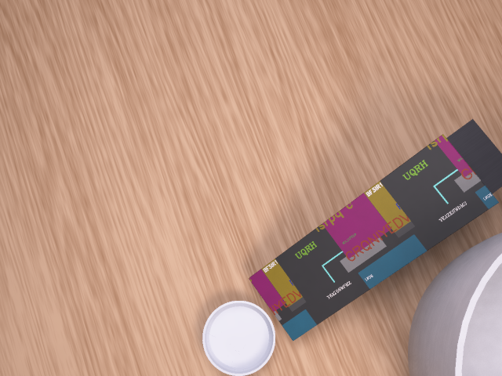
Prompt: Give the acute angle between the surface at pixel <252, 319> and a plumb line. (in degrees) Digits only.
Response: 90

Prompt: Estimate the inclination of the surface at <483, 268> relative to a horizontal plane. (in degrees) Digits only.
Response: 90

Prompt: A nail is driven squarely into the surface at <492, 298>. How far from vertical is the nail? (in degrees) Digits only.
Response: 0

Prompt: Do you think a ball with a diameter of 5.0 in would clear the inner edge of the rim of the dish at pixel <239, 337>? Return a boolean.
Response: false

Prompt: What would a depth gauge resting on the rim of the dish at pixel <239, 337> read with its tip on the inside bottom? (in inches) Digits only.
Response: 0.5

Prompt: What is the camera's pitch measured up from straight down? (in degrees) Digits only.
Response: 11

